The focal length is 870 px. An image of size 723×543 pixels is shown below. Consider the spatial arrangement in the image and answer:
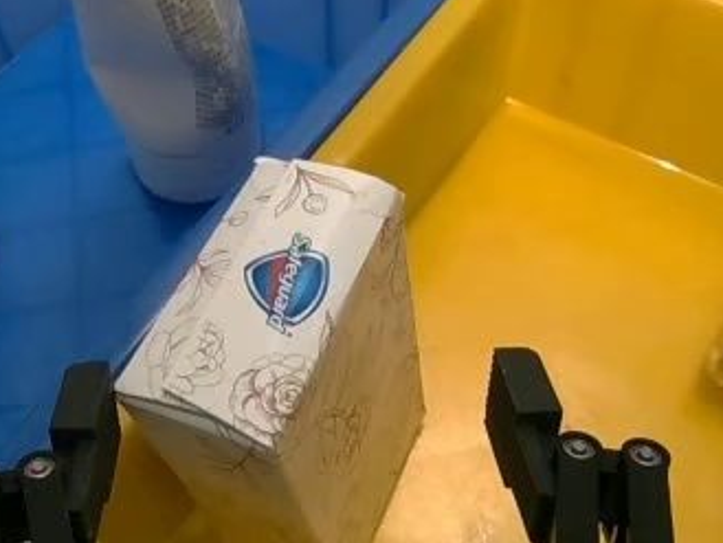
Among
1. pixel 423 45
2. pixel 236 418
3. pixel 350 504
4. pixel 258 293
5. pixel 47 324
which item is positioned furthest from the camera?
pixel 47 324

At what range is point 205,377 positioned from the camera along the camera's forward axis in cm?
14.2

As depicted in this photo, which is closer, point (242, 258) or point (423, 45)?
point (242, 258)

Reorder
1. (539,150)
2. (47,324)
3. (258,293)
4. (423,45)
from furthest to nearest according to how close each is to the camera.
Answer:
(539,150), (47,324), (423,45), (258,293)

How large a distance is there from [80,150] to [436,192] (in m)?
0.133

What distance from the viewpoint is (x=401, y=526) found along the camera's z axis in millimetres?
242

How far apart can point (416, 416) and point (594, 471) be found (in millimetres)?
94

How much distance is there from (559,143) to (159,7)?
15.4cm

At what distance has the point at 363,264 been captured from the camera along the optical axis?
166mm

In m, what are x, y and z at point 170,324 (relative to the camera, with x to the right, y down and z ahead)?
(-0.037, 0.010, 0.162)

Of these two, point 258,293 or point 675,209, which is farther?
point 675,209

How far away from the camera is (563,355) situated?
27.1cm

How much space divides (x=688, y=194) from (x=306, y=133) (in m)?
0.142

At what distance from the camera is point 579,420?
0.853 ft

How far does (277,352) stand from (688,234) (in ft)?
0.633

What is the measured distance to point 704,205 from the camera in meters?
0.299

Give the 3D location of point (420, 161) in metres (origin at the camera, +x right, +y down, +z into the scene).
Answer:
(0.018, -0.034, 0.275)

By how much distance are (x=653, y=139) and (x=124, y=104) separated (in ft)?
0.573

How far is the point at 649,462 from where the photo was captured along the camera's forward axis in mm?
151

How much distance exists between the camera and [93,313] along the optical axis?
10.98 inches

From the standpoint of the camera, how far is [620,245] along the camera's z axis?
0.291 meters

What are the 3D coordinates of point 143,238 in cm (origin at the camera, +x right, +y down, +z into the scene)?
(-7.6, -1.1, 29.5)

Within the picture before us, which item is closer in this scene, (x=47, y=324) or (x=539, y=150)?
(x=47, y=324)
